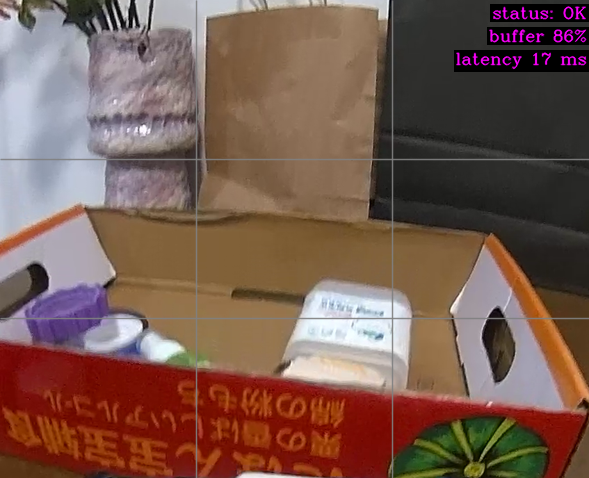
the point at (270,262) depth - 412 millimeters
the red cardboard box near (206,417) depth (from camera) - 180 millimeters
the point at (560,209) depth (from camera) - 473 millimeters
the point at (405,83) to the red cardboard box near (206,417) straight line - 409 millimeters
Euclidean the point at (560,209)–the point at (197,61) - 476 millimeters
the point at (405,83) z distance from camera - 493 millimeters
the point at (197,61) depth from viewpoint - 657 millimeters
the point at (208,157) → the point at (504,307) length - 444 millimeters
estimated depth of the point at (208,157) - 640 millimeters
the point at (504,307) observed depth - 288 millimeters
